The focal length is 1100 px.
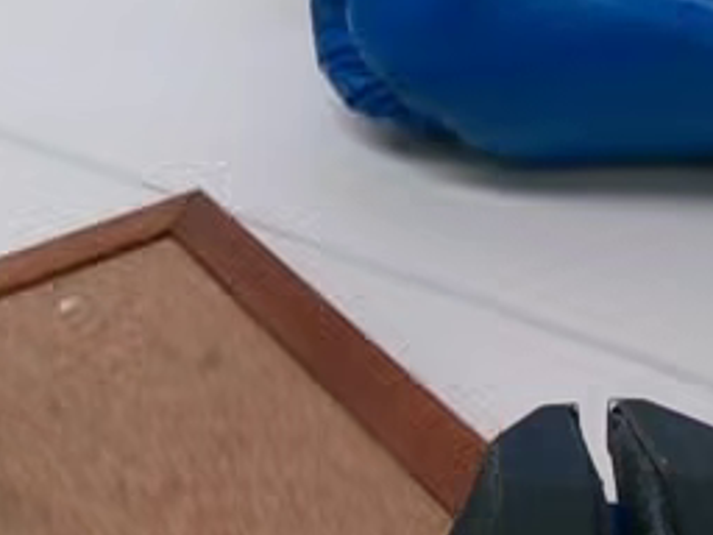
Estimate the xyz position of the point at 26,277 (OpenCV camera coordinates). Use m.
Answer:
(-0.091, 0.003, 0.318)

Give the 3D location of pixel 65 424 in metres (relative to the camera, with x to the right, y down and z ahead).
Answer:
(-0.066, 0.037, 0.261)

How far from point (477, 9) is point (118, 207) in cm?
13.2

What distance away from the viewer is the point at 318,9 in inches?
15.59

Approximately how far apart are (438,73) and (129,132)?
12.8 centimetres

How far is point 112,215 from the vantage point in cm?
36.6

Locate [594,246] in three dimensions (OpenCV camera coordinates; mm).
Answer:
(71, -6, 321)

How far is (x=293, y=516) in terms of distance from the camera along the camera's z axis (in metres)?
0.226

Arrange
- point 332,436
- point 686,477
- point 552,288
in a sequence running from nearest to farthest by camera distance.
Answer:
point 686,477 < point 332,436 < point 552,288

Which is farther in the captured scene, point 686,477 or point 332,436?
point 332,436

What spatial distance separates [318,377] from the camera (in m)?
0.264

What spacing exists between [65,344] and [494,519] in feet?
0.756

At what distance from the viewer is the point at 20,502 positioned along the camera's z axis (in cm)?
23.9

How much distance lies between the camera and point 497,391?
0.886 feet

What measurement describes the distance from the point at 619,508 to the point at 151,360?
8.21 inches

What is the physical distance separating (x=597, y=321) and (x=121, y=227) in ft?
0.470

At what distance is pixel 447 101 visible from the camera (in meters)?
0.354

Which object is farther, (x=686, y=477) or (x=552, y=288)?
(x=552, y=288)

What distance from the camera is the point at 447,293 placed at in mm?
310

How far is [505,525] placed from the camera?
0.238ft

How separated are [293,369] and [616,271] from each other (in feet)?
0.326

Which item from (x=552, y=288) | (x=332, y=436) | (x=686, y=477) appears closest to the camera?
(x=686, y=477)
